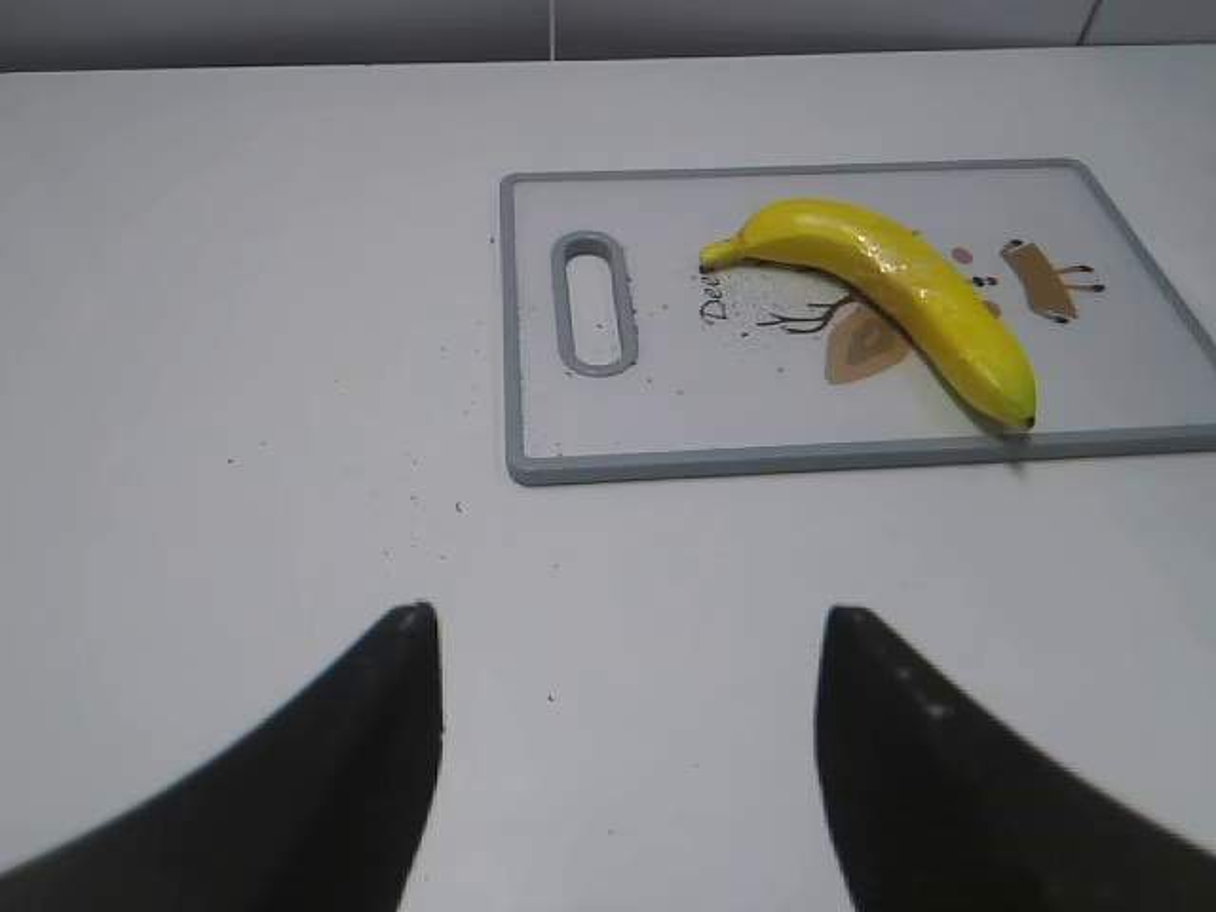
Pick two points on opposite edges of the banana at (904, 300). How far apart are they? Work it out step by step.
Real size: about 16.1 cm
Endpoints: (749, 218), (1028, 365)
Size in the image = sqrt((1028 - 749)^2 + (365 - 218)^2) = 315 px
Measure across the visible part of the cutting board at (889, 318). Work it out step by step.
Real size: about 35.8 cm
Endpoints: (506, 329), (1188, 311)
Size in the image = sqrt((1188 - 506)^2 + (329 - 311)^2) = 682 px
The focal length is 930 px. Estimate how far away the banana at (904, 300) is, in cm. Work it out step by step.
Distance = focal length * real size / size in the image = 930 * 16.1 / 315 = 47.5 cm
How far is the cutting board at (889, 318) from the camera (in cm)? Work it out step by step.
Distance = focal length * real size / size in the image = 930 * 35.8 / 682 = 48.8 cm
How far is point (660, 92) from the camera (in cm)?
62.3
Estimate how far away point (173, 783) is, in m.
0.078
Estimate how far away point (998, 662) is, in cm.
36.8
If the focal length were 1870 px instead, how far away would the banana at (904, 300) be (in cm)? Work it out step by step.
Distance = focal length * real size / size in the image = 1870 * 16.1 / 315 = 95.6 cm
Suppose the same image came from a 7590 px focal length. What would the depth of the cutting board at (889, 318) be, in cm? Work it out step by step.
Distance = focal length * real size / size in the image = 7590 * 35.8 / 682 = 398.4 cm
